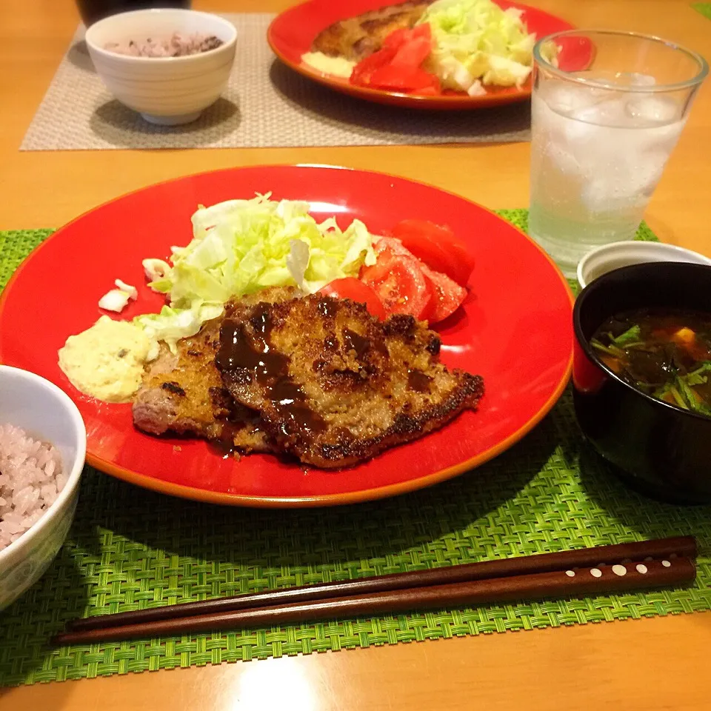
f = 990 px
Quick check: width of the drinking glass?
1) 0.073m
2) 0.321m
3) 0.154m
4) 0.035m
1
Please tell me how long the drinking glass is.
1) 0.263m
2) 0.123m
2
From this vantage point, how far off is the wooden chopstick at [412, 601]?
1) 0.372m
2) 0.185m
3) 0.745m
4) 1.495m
1
